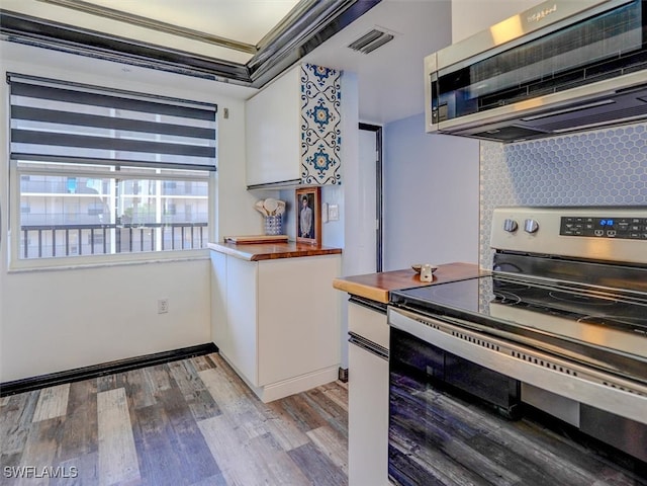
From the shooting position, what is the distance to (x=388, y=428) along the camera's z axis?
4.25 feet

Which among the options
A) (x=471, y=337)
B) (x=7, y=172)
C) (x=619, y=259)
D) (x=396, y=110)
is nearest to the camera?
(x=471, y=337)

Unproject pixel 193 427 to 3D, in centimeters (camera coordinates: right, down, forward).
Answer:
(-71, 101, 210)

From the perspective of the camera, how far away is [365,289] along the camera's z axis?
1.34 metres

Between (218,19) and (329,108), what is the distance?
89 centimetres

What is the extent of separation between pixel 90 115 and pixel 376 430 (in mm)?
2762

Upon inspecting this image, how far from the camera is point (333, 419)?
7.14ft

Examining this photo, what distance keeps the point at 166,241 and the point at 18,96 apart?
1326 millimetres

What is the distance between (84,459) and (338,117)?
2.36 metres

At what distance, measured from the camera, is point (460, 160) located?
11.3 ft

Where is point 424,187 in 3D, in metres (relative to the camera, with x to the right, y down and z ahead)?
(1.00, -0.55, 3.80)

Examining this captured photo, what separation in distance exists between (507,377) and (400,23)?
5.73 feet

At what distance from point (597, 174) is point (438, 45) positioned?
4.23 ft

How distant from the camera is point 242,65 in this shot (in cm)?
279

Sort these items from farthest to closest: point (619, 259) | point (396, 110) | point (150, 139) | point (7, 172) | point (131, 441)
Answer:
point (396, 110), point (150, 139), point (7, 172), point (131, 441), point (619, 259)

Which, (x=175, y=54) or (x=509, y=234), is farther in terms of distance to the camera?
(x=175, y=54)

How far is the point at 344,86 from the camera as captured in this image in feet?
8.44

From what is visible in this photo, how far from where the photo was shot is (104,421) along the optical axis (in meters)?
2.16

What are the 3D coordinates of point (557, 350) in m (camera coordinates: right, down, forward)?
(0.47, 0.21, 0.76)

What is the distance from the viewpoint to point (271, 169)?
2795 millimetres

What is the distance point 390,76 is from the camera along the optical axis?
2.67 metres

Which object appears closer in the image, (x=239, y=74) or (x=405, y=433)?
(x=405, y=433)
